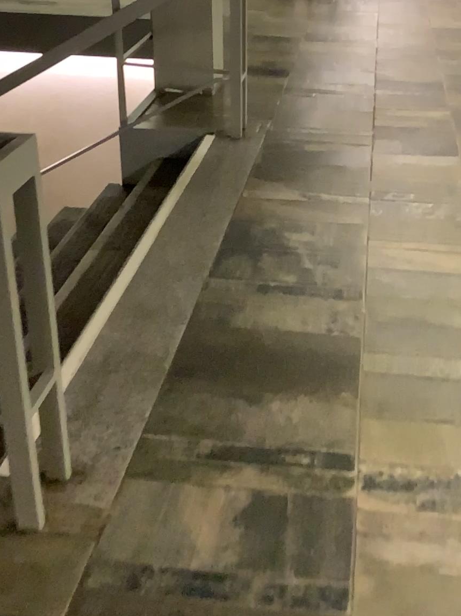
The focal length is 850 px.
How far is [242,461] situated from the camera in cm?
225

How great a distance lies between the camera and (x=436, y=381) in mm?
2544

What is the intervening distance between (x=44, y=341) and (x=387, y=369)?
107 centimetres

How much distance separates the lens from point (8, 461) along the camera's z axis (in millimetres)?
2048

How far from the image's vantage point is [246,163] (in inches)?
163

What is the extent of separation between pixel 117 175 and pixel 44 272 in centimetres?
279

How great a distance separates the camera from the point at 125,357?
8.73ft

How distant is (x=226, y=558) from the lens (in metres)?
1.96

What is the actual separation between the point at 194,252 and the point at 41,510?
1.41m

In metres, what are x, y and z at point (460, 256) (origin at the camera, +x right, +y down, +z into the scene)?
(0.88, -0.20, 3.23)

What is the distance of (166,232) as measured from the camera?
11.4ft

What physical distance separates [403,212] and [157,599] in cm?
220

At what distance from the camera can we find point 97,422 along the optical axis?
94.6 inches

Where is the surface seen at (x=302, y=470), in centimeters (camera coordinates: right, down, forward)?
(19, 41, 221)

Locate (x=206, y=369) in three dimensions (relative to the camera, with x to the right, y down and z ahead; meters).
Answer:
(-0.07, 0.18, 2.62)

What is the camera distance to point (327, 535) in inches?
79.3
